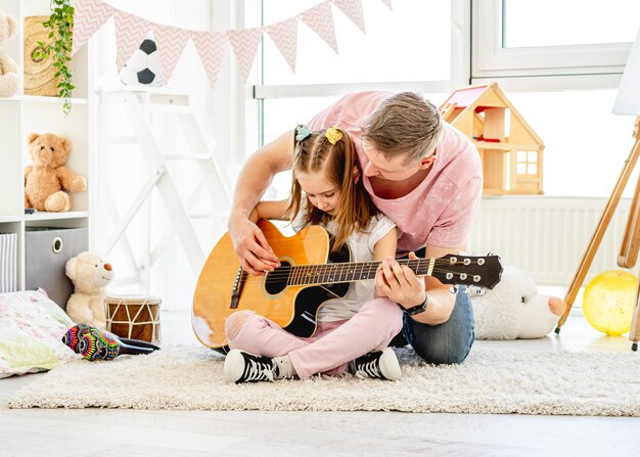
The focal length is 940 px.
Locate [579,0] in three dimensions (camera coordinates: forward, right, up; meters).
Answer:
(3.58, 0.99, 0.87)

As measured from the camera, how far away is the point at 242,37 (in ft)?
9.70

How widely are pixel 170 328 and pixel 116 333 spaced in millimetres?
498

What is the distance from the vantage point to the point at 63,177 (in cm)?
306

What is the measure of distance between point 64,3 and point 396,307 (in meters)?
1.50

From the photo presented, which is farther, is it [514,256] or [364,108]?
[514,256]

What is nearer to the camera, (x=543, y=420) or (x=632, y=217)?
(x=543, y=420)

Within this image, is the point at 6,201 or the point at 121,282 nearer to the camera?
the point at 6,201

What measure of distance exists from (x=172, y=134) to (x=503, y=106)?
1325 mm

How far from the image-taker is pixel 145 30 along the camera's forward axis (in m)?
2.77

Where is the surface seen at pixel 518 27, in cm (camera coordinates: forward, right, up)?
(366, 78, 79)

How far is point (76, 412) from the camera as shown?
1918mm

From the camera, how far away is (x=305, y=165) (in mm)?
2164

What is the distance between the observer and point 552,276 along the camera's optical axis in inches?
138

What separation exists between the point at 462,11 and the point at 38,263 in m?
1.87

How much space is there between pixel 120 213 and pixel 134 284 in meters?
0.29

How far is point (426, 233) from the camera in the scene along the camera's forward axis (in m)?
2.27

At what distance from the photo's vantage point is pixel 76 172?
10.2 feet

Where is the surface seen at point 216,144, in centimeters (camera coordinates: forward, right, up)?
(401, -44, 36)

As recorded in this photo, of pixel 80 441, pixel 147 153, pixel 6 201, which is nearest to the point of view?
pixel 80 441

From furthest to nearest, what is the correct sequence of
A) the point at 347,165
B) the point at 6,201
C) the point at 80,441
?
the point at 6,201 → the point at 347,165 → the point at 80,441

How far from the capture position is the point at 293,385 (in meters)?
2.09

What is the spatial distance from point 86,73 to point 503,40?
5.33ft
